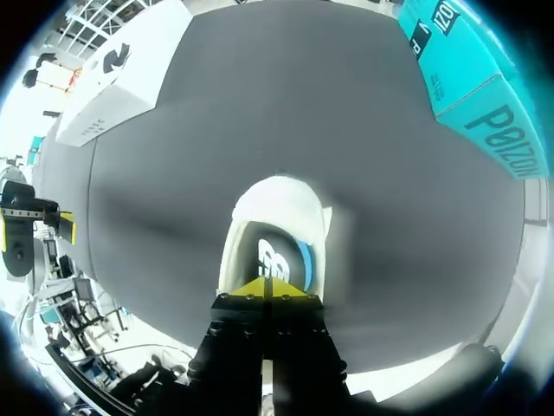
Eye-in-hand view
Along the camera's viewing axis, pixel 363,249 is 190 millimeters out.
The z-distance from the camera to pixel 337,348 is 198 millimeters.
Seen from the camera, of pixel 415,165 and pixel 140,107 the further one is pixel 140,107.
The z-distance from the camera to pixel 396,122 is 174 millimeters.
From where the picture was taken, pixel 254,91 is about 201 millimeters away.
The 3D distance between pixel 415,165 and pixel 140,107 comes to 420 millimeters.
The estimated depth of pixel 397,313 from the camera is 182 millimeters.
